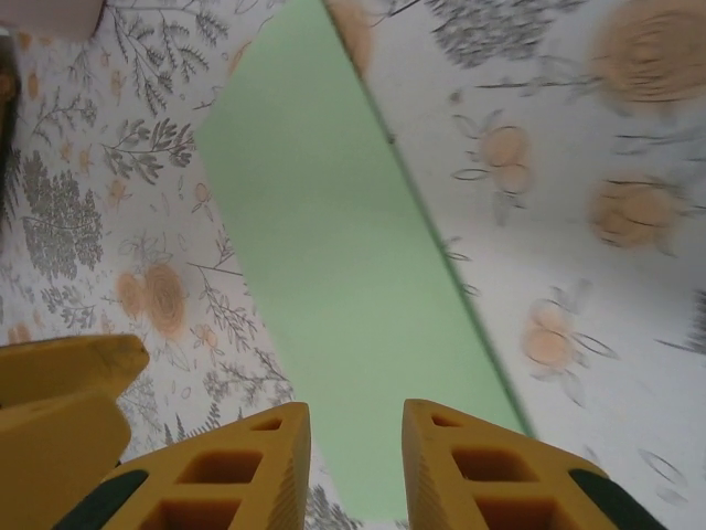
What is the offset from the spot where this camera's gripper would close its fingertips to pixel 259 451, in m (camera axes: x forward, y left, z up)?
(-0.023, 0.016, 0.004)

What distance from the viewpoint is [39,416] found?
0.093 metres

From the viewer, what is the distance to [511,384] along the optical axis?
0.138 meters

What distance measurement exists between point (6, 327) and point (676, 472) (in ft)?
1.911

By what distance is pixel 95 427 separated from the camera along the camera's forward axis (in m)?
0.102

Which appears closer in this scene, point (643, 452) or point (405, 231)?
point (643, 452)

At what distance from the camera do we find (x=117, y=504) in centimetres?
5.7

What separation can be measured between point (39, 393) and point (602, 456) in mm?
213

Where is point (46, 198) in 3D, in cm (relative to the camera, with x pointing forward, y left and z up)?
(34.5, 24.6, 5.3)

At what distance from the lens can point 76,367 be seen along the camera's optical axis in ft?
0.616

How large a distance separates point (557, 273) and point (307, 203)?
0.323 feet

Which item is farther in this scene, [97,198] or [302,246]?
[97,198]

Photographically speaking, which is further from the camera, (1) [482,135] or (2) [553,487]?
(1) [482,135]

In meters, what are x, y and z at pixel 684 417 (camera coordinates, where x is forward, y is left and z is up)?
(0.111, -0.086, -0.040)

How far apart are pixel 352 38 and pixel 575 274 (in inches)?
4.30

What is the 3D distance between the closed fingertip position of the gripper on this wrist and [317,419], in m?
0.108

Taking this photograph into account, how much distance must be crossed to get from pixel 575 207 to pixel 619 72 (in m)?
0.035

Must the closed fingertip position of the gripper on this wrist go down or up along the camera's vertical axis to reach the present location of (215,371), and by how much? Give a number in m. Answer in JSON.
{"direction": "down", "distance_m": 0.024}

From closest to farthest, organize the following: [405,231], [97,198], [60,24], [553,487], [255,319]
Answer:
[553,487] → [405,231] → [255,319] → [60,24] → [97,198]

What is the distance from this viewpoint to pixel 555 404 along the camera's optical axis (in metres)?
0.131

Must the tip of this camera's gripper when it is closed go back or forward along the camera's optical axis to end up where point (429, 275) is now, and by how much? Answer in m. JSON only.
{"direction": "forward", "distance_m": 0.056}

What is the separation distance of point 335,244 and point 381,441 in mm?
81

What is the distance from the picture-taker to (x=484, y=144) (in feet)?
0.433

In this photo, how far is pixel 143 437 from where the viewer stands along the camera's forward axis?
30.3 cm

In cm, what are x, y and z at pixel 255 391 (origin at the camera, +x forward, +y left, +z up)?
(21.8, 5.0, -6.4)

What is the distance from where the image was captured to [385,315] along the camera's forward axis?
0.163 meters

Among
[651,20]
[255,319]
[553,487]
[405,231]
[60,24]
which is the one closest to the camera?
[553,487]
